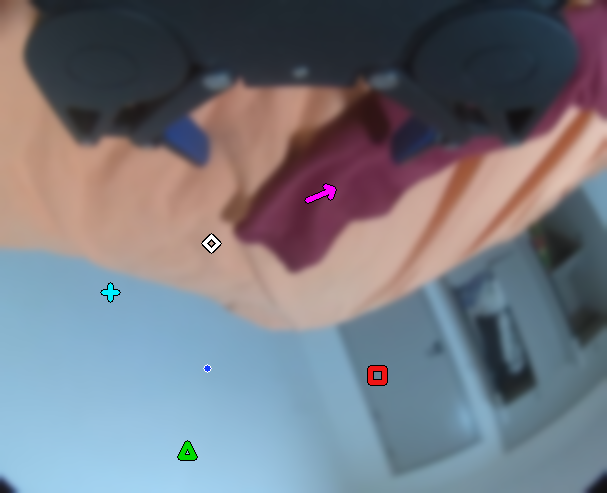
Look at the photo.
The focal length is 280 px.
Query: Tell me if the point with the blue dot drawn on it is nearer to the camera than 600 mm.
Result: No
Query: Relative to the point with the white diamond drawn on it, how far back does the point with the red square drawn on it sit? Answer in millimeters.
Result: The gap is 2004 mm.
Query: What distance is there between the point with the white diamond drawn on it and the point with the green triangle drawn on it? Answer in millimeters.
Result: They're about 1205 mm apart.
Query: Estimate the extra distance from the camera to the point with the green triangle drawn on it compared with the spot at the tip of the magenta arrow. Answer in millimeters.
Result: 685 mm.
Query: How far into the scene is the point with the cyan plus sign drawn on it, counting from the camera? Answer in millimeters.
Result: Maybe 1007 mm.
